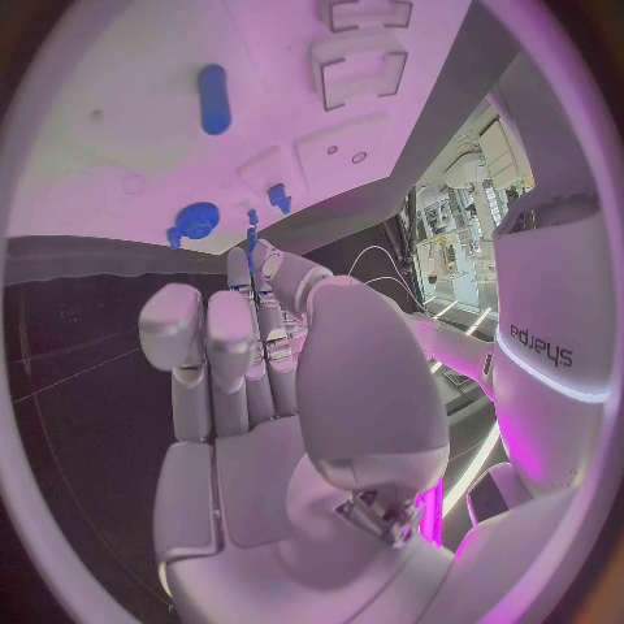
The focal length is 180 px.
Operator: which is nearer, point (190,216) or point (433,206)
Robot: point (190,216)
Operator: distance from camera to point (362,196) (metres)? Leave out the unit.
Robot: 0.36
Operator: What is the distance between the camera and point (440,250) (metres)? Leave out the unit.
Robot: 2.40
Operator: Please tell me the depth of point (442,228) as seen from the camera. Use metres. Leave out the unit.
Robot: 2.49
Operator: How far is it from point (362,196) over to point (436,199) (metres)? Leave out the unit.
Robot: 3.33
Operator: From where this photo was taken, how far away is point (434,221) (metres)? Leave out the unit.
Robot: 2.51
Operator: distance from camera to point (436,199) (metres)? Leave out the unit.
Robot: 2.39
